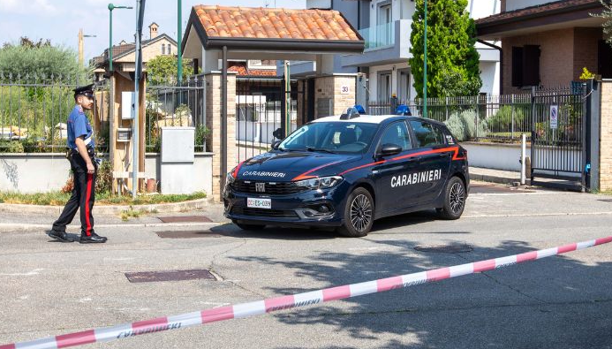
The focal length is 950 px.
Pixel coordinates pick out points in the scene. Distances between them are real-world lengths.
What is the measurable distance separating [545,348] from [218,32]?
15.0 metres

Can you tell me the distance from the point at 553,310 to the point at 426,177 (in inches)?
218

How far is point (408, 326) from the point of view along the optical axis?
24.0 feet

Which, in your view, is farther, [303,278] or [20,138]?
[20,138]

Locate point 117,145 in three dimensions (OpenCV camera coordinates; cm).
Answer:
(-317, -50, 1605)

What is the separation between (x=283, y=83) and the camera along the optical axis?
19488mm

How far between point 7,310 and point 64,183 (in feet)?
28.2

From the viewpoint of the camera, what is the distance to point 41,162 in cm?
1594

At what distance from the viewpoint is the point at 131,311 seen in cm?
766

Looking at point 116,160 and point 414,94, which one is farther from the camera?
point 414,94

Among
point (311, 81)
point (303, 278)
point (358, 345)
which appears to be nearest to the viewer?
point (358, 345)

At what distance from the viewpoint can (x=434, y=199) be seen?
13668 millimetres

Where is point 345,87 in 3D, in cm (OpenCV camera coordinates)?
(80, -175, 1891)

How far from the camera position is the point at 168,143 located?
53.6ft

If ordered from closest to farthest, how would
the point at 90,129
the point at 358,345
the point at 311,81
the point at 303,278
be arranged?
the point at 358,345
the point at 303,278
the point at 90,129
the point at 311,81

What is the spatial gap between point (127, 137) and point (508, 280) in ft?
27.7

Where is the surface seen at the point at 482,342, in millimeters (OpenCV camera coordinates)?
(1277, 1211, 6862)

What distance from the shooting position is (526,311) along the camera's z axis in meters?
7.91

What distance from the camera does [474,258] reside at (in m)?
10.4

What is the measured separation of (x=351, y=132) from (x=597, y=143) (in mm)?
7917

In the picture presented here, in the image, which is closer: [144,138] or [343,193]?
[343,193]

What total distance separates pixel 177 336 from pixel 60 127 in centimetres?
1043

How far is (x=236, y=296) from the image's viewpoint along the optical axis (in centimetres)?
827
